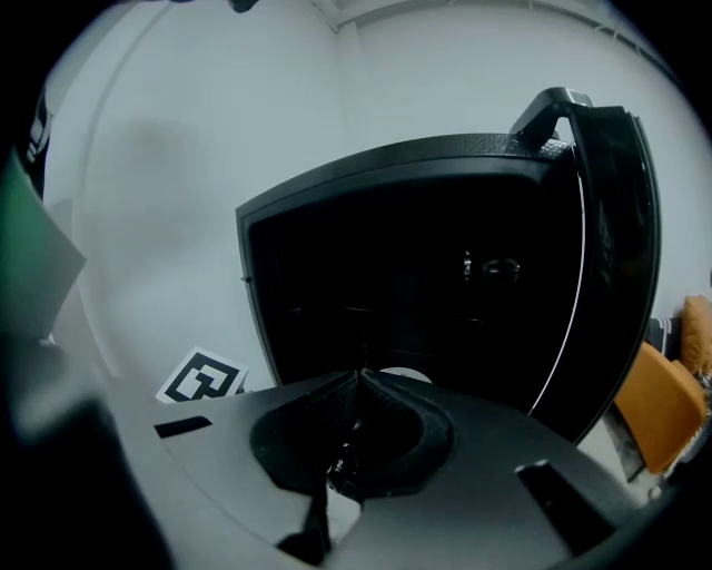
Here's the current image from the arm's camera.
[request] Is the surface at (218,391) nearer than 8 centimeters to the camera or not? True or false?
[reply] false
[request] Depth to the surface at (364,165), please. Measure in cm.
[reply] approx. 12.7 centimeters
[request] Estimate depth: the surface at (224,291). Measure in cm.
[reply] approx. 35.8 centimeters
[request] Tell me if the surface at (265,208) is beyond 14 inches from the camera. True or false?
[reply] false
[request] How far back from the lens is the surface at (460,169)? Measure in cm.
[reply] approx. 9.8 centimeters
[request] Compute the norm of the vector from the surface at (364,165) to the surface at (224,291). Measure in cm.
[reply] approx. 43.1 centimeters
